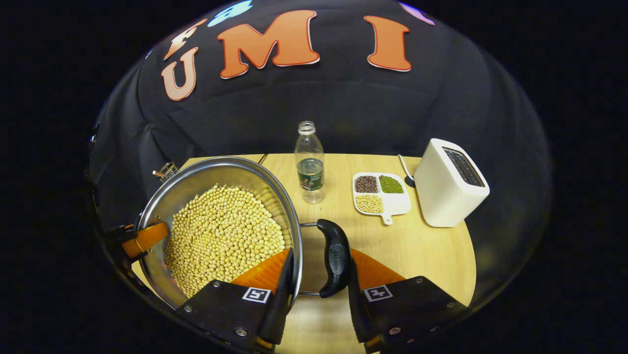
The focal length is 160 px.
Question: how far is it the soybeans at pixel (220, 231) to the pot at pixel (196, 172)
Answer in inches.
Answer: approximately 4.3 in

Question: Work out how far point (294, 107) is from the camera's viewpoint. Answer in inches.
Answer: approximately 19.4 in

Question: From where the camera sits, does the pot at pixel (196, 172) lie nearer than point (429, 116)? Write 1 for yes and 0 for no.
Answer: 1

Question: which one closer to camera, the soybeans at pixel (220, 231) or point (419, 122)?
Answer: the soybeans at pixel (220, 231)

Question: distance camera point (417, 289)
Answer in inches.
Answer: approximately 2.2 in

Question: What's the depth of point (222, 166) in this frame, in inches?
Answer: approximately 7.8 in

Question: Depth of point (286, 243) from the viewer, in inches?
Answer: approximately 6.6 in

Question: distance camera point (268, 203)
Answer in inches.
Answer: approximately 7.7 in

